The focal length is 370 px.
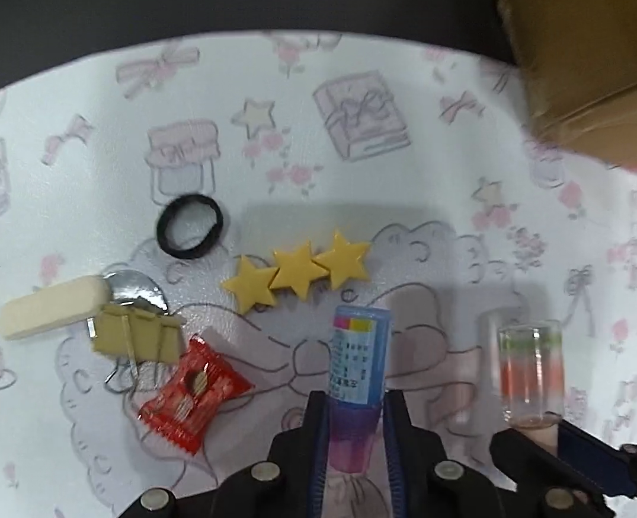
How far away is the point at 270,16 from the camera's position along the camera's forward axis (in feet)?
0.47

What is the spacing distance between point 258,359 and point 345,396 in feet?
0.13

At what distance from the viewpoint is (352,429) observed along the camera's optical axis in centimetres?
10.5

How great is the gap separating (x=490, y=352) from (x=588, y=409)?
0.09 m

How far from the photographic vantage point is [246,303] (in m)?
0.13

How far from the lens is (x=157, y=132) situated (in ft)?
0.43

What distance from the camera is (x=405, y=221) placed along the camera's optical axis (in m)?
0.15

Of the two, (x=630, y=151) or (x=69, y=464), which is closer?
(x=69, y=464)

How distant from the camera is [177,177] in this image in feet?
0.43

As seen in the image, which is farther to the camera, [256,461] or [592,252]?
[592,252]

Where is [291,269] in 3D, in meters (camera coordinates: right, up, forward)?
(-0.010, -0.004, 0.131)

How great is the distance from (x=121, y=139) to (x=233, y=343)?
9.6cm

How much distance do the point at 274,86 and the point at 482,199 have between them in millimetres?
105

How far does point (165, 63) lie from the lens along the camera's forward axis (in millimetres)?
134

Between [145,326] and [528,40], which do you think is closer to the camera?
[145,326]

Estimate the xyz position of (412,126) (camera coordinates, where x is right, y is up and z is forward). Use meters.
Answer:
(0.040, 0.060, 0.151)

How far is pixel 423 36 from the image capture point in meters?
0.16

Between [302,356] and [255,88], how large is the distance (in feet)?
0.36

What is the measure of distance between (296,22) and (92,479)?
0.22 m

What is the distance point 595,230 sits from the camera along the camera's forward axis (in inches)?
6.62

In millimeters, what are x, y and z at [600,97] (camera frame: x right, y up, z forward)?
(119, 77, 113)
